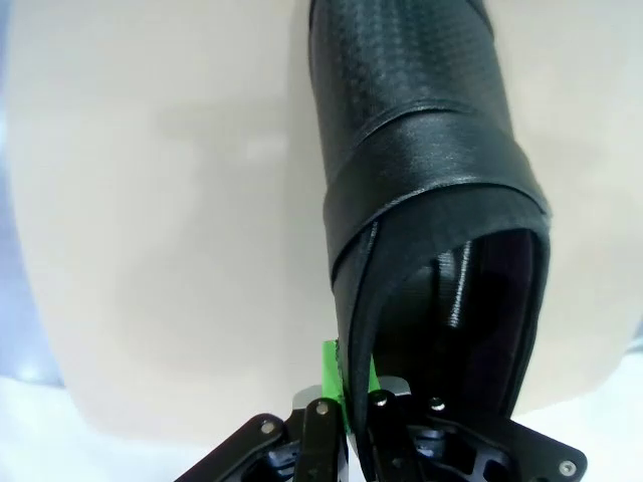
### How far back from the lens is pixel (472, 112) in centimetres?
10.1 cm

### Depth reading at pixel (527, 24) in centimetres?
17.6 cm

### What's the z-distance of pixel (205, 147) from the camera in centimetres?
18.4 cm

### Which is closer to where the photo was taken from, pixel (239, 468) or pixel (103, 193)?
pixel (239, 468)

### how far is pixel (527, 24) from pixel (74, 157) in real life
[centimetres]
29.5 cm

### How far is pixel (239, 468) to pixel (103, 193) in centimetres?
17.7 cm

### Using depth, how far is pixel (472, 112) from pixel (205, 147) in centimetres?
14.0 cm

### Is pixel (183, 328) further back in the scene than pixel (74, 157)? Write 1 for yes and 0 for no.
1

